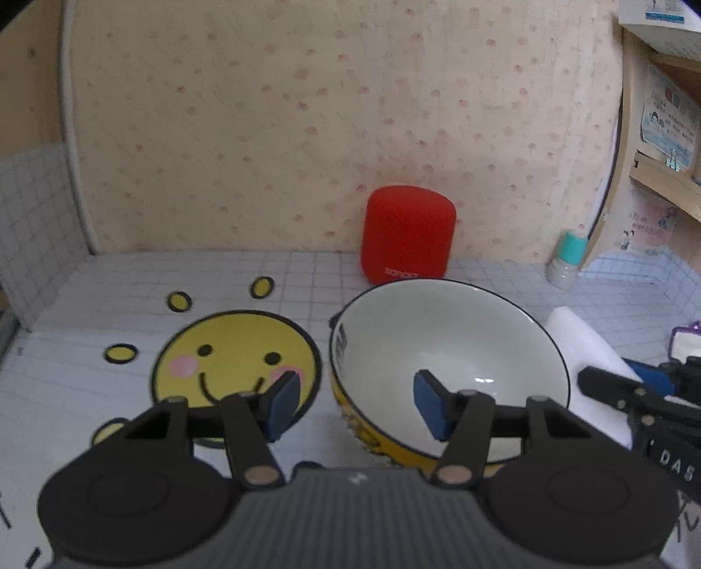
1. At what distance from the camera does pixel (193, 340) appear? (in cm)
I'd estimate 21.9 centimeters.
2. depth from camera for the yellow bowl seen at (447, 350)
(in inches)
Approximately 7.1 inches.
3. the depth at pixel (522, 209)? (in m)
Pixel (522, 209) sits about 0.314 meters away.
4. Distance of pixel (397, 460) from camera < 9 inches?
Yep
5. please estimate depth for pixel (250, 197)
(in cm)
Looks like 29.4 centimeters.
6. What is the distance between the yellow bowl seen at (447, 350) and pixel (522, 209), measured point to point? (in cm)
Straight line: 22.6 centimeters.
